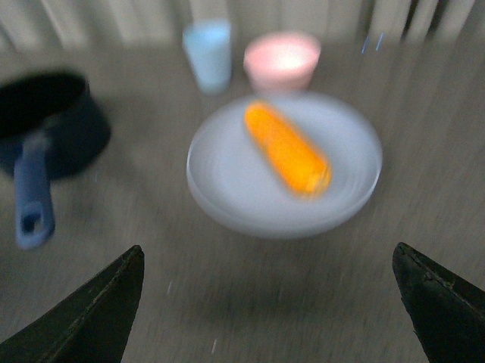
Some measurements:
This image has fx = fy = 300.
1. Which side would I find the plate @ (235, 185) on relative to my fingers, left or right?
Left
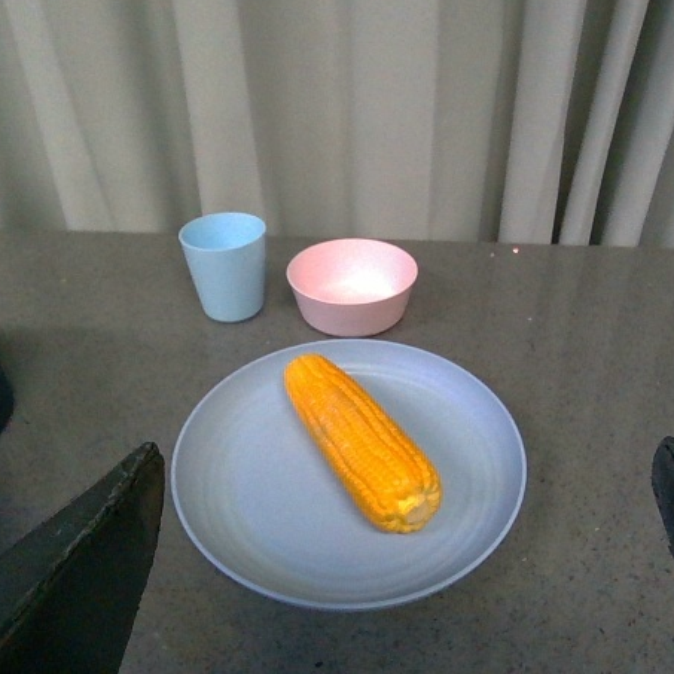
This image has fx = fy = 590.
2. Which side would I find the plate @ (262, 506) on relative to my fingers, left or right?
Left
